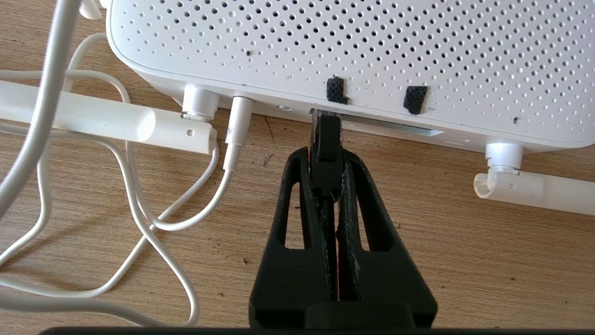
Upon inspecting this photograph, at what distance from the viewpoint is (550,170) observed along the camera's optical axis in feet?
0.597

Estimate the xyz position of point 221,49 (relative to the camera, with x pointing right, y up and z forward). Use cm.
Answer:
(-3.2, 5.1, 12.5)

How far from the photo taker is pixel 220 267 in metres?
0.164

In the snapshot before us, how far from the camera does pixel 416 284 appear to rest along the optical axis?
0.076 metres

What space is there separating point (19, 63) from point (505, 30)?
0.788 feet

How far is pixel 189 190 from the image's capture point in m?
0.162

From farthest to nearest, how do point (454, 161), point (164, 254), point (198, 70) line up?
point (454, 161) → point (164, 254) → point (198, 70)

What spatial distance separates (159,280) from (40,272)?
0.060 meters

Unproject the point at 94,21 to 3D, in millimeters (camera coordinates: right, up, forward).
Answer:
(-110, 82, 161)

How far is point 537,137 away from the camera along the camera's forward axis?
14.0 centimetres

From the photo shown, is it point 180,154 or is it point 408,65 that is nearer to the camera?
point 408,65

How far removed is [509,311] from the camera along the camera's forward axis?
0.588 feet

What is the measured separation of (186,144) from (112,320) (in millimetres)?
103

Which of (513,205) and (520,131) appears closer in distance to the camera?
(520,131)

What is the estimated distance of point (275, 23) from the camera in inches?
4.99

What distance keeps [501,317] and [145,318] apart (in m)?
0.199

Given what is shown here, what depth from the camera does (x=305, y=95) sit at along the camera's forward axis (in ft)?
0.421
